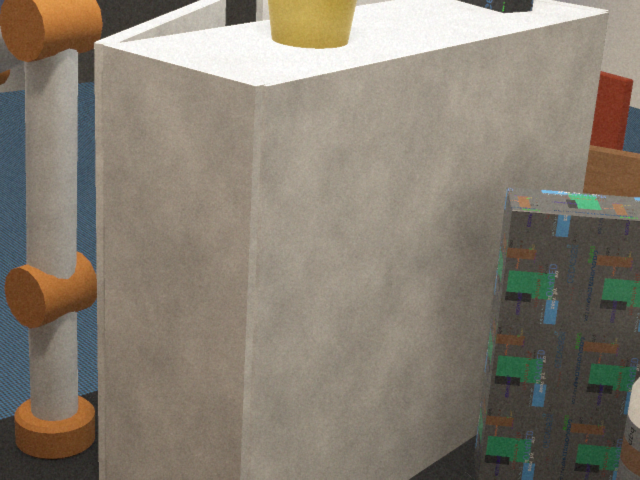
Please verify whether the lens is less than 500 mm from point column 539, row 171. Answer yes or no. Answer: No
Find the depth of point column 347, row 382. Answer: Approximately 981 mm
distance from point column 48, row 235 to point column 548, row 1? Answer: Approximately 554 mm
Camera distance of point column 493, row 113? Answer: Approximately 1043 mm
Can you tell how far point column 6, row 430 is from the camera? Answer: Approximately 1150 mm
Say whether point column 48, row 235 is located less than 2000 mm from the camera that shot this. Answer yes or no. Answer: Yes
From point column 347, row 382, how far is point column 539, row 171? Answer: Approximately 311 mm
